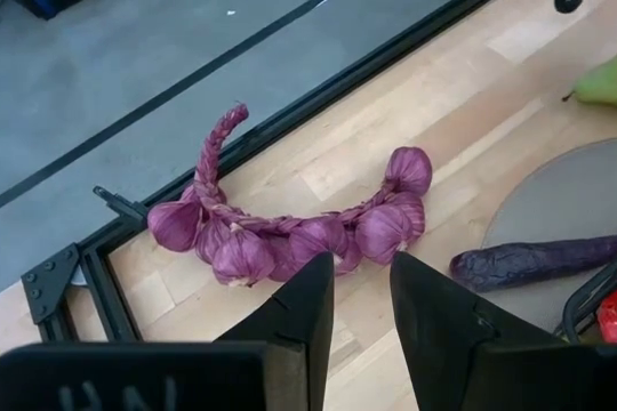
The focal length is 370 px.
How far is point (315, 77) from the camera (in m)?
1.722
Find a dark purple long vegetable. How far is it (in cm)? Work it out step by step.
Position in the image: (544, 262)
Edges: (543, 242), (550, 279)
Span in the image = √((550 − 543)² + (279 − 242)²) = 38 px
True span ≈ 3.1 cm
Distance = focal length × true span ÷ span in the image = 370 × 3.1 ÷ 38 = 30.2 cm
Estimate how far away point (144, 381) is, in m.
0.035
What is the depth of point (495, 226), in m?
0.352
